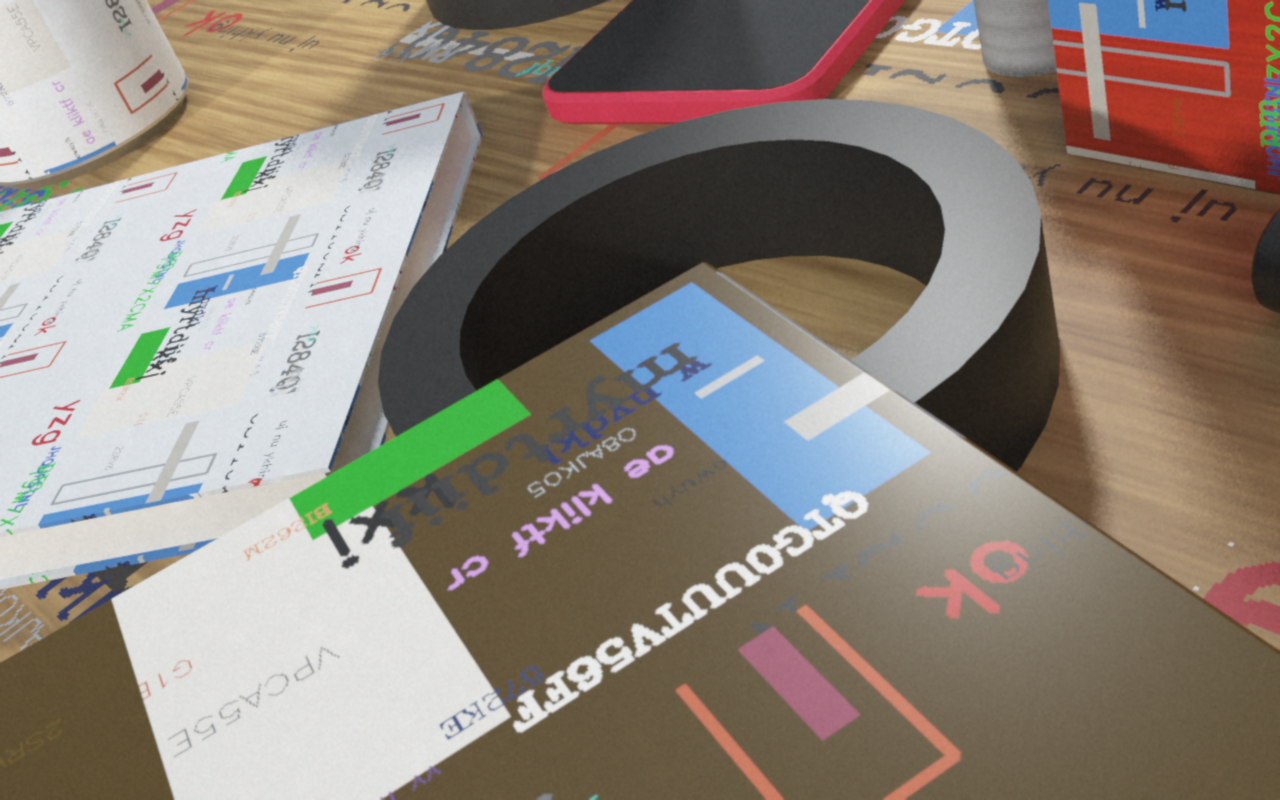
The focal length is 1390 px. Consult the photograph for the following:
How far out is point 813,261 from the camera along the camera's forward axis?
0.248m

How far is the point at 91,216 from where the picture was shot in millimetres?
334

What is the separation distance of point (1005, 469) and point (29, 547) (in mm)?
187

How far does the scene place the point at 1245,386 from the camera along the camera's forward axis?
0.192 meters

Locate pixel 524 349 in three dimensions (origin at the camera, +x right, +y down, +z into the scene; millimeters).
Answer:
(-20, -9, 240)

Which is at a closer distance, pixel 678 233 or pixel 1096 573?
pixel 1096 573

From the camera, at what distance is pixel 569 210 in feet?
0.790

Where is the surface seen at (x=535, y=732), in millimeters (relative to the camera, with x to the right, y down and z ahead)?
(-8, 24, 102)

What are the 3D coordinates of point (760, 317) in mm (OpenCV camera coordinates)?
(12, -8, 135)

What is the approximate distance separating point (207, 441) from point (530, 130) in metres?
0.125

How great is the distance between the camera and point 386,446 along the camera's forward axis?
13.7 cm

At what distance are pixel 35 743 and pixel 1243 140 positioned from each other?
0.634 feet

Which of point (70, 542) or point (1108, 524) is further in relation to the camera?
point (70, 542)

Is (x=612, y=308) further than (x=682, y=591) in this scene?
Yes

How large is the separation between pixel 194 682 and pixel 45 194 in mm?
313

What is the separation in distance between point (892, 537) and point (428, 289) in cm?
13.9

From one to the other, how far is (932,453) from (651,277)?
14.6 cm

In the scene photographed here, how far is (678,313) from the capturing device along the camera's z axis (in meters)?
0.140

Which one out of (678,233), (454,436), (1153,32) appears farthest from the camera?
(678,233)

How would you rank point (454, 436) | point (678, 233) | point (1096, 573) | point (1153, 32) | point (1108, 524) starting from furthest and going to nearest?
point (678, 233) → point (1153, 32) → point (1108, 524) → point (454, 436) → point (1096, 573)

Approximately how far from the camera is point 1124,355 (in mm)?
204

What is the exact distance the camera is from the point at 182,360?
263mm

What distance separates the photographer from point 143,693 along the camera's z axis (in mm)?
118
